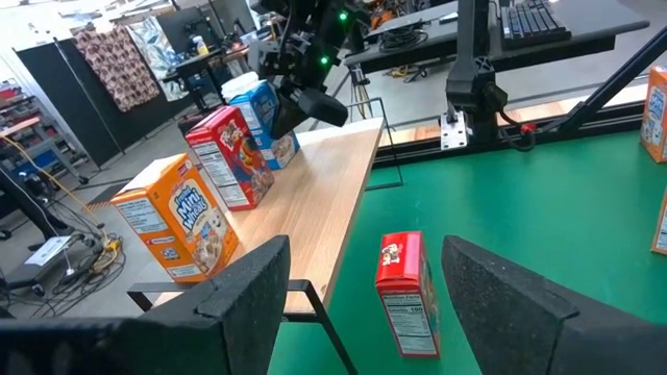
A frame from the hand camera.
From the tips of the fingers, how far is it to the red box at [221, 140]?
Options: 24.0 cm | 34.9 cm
34.9 cm

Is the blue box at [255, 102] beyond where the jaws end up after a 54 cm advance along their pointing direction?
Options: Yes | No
No

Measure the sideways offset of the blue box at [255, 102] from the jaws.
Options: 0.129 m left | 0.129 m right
0.129 m left

